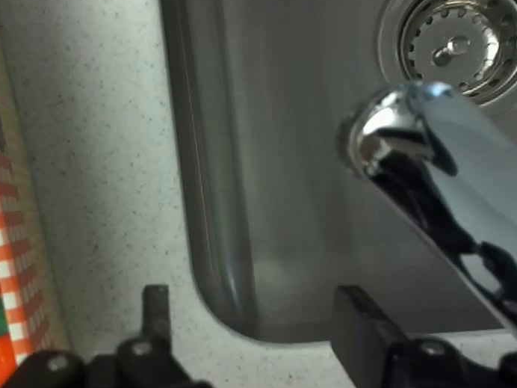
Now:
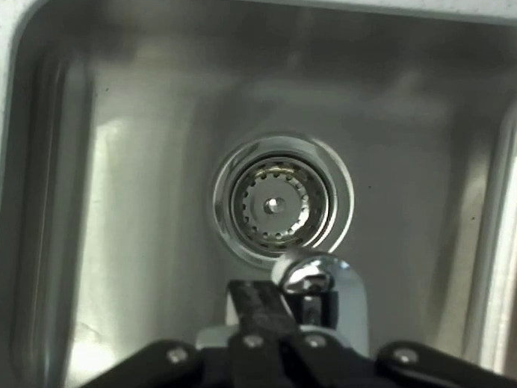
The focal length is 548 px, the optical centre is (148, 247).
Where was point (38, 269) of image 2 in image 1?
[199, 183]
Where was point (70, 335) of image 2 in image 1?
[250, 246]
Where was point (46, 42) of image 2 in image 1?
out of view
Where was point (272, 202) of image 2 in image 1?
[449, 46]
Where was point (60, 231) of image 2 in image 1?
[211, 137]
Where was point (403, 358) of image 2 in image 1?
on the gripper
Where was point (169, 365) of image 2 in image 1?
on the gripper
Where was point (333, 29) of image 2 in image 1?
out of view
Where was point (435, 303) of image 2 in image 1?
out of view
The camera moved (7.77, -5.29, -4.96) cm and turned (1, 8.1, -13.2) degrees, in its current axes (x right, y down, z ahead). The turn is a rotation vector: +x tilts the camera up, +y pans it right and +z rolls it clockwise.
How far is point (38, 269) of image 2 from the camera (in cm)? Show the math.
Match in image 1: (199, 183)
Lens distortion: small
Without the rotation = (199, 183) rotated by (-1, -8.1, 13.2) degrees = (134, 197)
Shift in x = 134 - 38 = 96 px
Pixels from centre = 134 - 148 = -14 px
Depth = (focal length * move right - pixels from centre * move ahead) / shift = (548 * 7.77 - (-14) * (-4.96)) / 96 = (4257.96 - 69.44) / 96 = 4188.52 / 96 = 43.6 cm
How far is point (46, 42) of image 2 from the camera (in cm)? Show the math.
Match in image 1: out of view, so can't triangulate
Depth: about 37.4 cm
